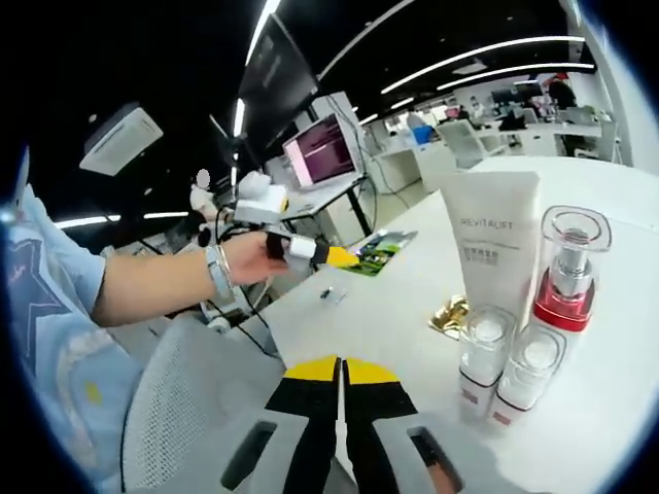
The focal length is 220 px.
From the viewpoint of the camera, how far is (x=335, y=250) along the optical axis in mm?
296

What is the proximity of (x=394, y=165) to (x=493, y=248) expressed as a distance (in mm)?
3479

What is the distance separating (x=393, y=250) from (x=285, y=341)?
278 millimetres

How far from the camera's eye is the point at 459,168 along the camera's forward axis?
5.846 feet

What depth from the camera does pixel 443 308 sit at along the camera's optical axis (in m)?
0.262

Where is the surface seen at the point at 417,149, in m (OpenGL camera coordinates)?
(0.985, 1.443, -2.532)

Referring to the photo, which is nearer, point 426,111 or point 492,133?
point 492,133

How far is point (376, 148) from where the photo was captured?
11.218ft

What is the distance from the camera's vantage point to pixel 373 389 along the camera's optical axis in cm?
7.3

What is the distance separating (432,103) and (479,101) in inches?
45.24

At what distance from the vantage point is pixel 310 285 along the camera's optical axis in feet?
1.568

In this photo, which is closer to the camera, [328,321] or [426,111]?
[328,321]

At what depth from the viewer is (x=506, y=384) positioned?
0.075 metres

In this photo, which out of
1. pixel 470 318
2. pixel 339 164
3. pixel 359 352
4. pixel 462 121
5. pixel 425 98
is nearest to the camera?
pixel 470 318

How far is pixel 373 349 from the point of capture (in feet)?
0.847

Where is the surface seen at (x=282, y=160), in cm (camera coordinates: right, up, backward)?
(-147.6, 238.0, -477.0)

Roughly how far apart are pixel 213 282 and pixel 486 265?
0.930 ft
